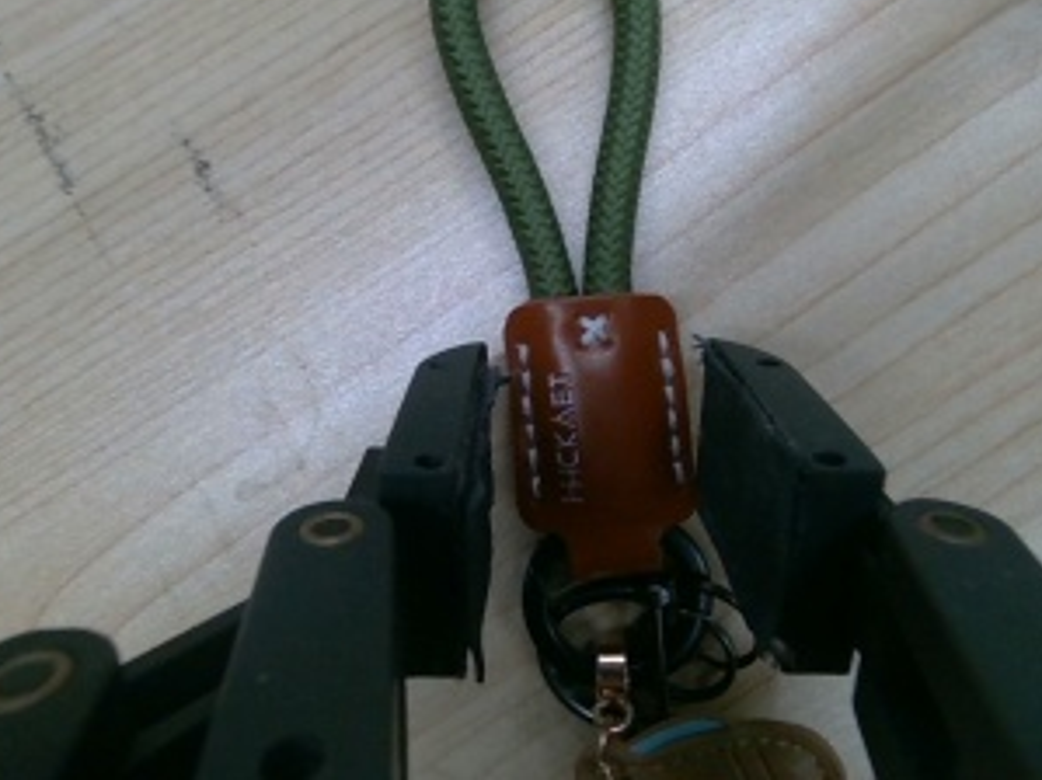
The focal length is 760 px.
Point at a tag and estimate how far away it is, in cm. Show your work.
Position in the image: (597, 391)
Edge pixels: (592, 296), (610, 571)
Span in pixels = √((610 - 592)² + (571 - 296)²) = 276 px
Actual span ≈ 3.3 cm
Depth = focal length · actual span / span in pixels = 760 · 3.3 / 276 = 9.1 cm
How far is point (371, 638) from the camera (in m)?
0.057
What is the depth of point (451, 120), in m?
0.117
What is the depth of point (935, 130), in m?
0.112
